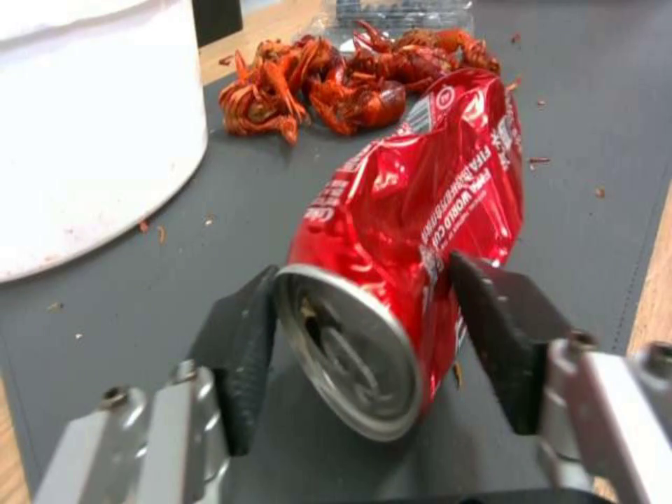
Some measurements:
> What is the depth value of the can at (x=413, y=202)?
11.8 cm
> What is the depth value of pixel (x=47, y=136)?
14.8 cm
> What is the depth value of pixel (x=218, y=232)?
19.4 cm
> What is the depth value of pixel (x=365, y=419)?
10.5 cm
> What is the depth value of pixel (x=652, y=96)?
24.8 cm
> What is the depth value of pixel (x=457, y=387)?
12.0 cm
